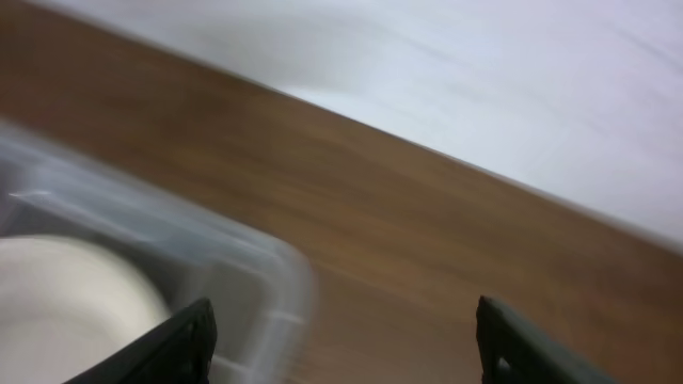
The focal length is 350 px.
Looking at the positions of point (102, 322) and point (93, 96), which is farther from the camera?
point (93, 96)

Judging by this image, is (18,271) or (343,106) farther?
(343,106)

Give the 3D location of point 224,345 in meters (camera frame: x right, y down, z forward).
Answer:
(-0.093, 0.126, 0.281)

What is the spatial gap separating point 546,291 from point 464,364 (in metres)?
0.106

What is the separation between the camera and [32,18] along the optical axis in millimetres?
351

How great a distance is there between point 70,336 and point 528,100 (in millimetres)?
399

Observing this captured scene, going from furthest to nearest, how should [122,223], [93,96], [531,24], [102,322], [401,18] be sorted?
[93,96] → [122,223] → [102,322] → [401,18] → [531,24]

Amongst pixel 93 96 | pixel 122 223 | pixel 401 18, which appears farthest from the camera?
pixel 93 96

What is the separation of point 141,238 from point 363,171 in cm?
20.8

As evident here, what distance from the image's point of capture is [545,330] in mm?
312

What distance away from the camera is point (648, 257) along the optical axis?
1.133ft

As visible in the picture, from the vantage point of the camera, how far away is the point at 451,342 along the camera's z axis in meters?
0.301

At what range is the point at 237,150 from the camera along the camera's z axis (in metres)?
0.333

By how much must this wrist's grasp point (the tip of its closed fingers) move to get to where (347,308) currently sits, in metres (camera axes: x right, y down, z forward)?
(0.008, 0.068, 0.207)

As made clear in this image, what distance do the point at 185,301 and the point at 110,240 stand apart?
0.084m

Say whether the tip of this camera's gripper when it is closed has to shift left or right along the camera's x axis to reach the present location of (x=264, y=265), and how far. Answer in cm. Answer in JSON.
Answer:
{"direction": "left", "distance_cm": 6.5}

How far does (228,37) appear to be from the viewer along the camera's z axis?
0.317 m

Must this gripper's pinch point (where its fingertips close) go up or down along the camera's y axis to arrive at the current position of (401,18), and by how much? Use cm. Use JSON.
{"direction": "up", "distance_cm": 15.6}

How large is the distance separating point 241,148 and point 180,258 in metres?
0.114

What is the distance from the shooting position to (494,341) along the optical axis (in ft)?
0.250

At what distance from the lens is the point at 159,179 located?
31.6 cm

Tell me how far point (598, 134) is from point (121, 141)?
0.410m

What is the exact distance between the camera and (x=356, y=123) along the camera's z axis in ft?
1.164

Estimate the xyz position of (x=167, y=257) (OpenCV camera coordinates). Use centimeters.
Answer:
(-14.7, 5.8, 29.6)

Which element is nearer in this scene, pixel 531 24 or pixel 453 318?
pixel 531 24

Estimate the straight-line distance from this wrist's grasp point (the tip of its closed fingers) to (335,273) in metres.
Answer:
0.218

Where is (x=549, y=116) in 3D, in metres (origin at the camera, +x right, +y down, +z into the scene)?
(0.163, -0.057, 0.267)
